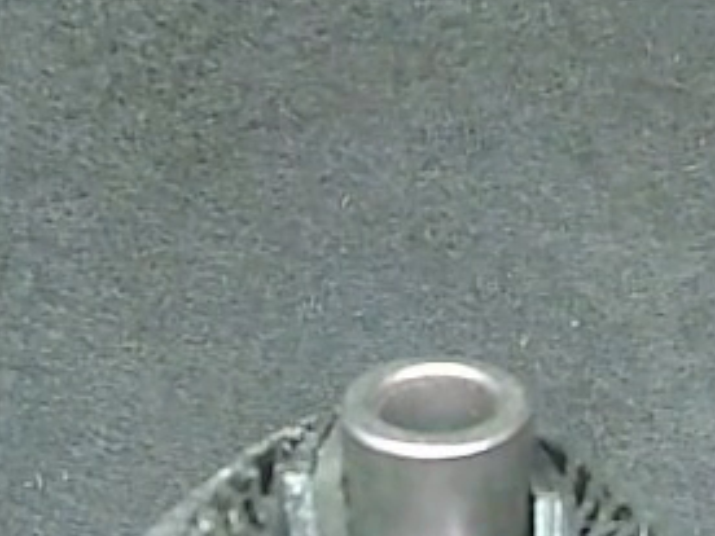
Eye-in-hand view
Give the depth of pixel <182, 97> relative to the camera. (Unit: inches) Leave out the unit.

7.7

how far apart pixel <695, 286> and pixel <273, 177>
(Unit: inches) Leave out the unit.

2.9

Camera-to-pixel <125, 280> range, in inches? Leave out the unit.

8.1

